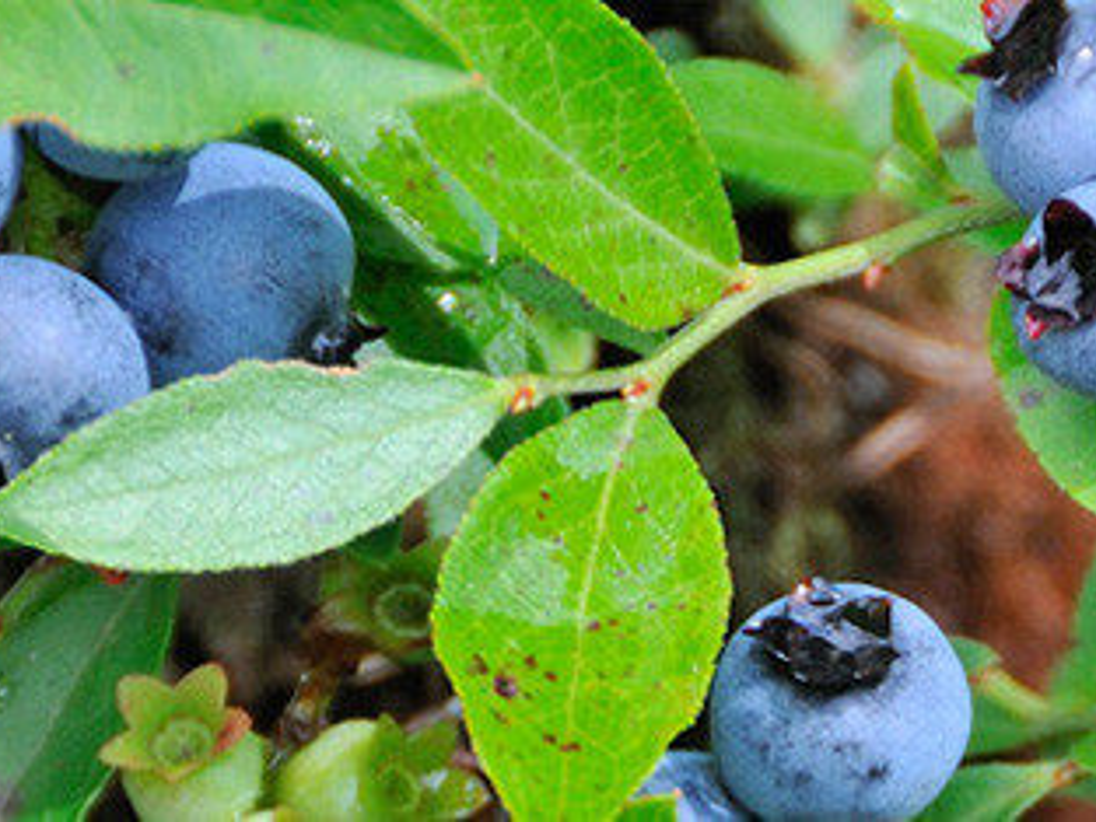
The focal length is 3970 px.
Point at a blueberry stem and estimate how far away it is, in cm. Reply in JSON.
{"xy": [768, 292], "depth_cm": 15.7}
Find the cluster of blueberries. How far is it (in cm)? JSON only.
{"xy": [29, 313], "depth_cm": 14.2}
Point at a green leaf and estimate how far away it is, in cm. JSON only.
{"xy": [250, 466], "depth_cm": 14.3}
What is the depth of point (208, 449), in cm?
14.2
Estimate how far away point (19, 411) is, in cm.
14.2
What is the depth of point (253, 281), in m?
0.149
